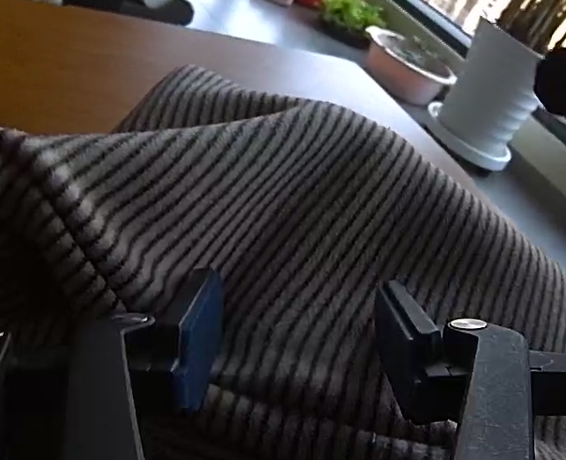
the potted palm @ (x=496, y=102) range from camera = 187.3 cm.
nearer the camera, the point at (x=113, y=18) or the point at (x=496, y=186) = The point at (x=113, y=18).
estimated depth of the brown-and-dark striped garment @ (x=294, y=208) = 17.0 cm.
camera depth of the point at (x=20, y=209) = 12.7 cm.
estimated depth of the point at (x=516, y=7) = 185.8 cm.
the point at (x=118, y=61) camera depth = 34.9 cm.
